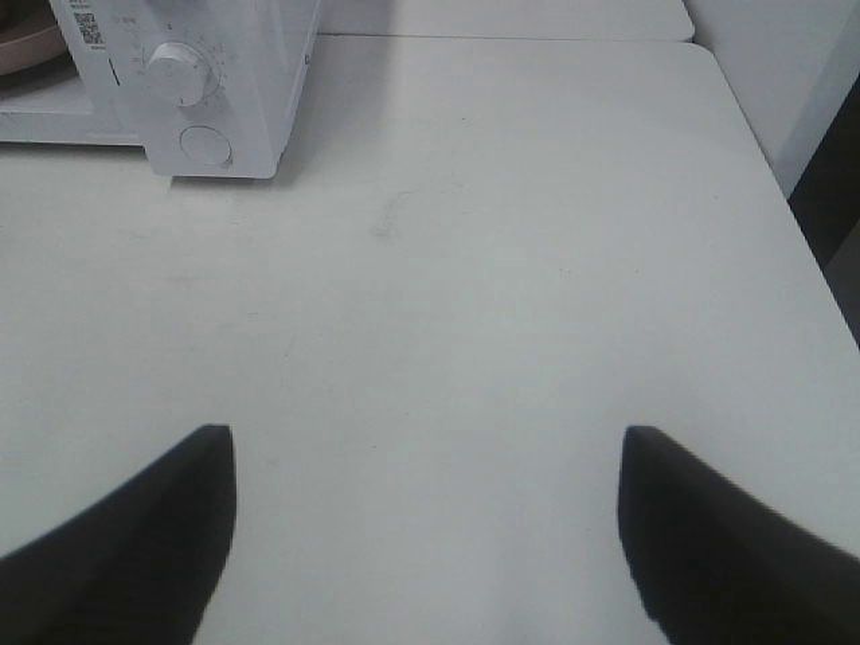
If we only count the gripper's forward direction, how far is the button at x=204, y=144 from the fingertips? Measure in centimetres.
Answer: Something like 40 centimetres.
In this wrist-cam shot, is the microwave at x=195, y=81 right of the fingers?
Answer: no
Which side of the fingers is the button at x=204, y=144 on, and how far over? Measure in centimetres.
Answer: Just about 16 centimetres left.
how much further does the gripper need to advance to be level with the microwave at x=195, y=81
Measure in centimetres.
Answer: Looks like 36 centimetres.
